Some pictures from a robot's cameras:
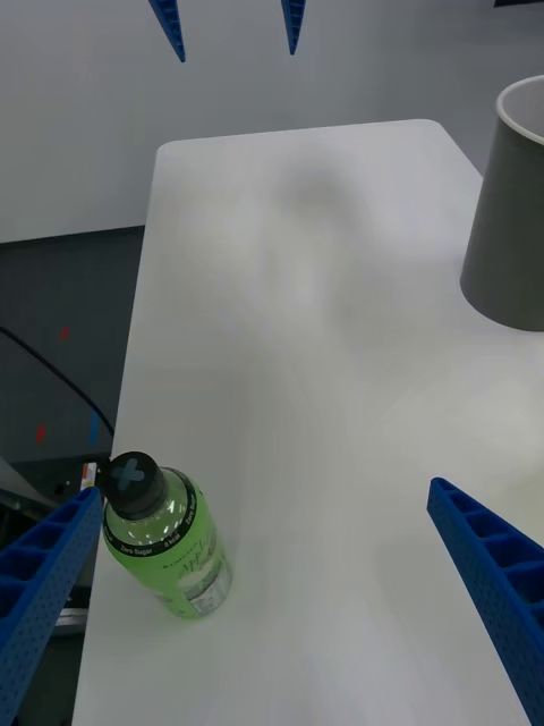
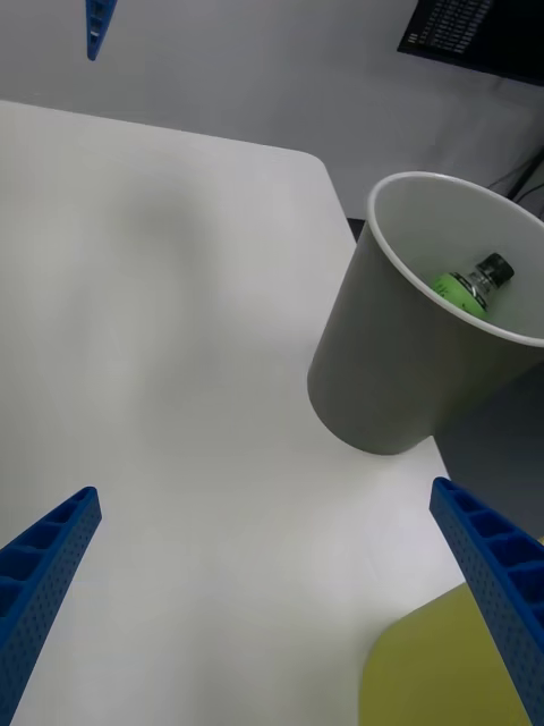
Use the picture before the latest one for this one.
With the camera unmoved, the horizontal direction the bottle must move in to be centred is right.
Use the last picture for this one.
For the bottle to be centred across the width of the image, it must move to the left.
